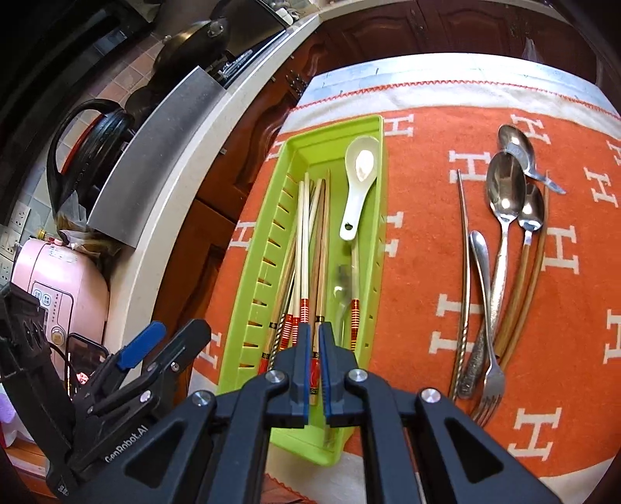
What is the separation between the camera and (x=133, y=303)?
0.235 m

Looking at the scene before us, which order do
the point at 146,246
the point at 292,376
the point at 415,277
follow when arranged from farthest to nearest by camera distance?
the point at 146,246 > the point at 415,277 > the point at 292,376

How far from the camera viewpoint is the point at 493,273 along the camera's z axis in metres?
0.142

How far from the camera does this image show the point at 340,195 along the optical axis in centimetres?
23.8

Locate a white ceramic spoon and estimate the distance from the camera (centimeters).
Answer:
[358,182], 21.3 centimeters

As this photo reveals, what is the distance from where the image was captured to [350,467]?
5.52 inches

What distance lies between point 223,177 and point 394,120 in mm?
277

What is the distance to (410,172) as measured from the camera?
0.208 m

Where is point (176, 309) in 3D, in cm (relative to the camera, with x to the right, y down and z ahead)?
(-20.3, 6.4, 31.2)

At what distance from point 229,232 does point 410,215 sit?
0.298 metres

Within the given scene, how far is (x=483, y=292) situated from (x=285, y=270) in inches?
7.06

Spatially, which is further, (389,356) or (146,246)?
(146,246)

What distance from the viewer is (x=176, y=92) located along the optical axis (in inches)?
10.71

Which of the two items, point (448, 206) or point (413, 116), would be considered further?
point (413, 116)

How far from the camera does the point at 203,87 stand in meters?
0.312

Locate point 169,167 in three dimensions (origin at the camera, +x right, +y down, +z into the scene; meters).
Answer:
(-0.225, -0.157, 0.302)

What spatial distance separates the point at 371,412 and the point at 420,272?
0.139 m

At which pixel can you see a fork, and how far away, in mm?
(491, 372), 113 mm

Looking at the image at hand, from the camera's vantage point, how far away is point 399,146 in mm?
224
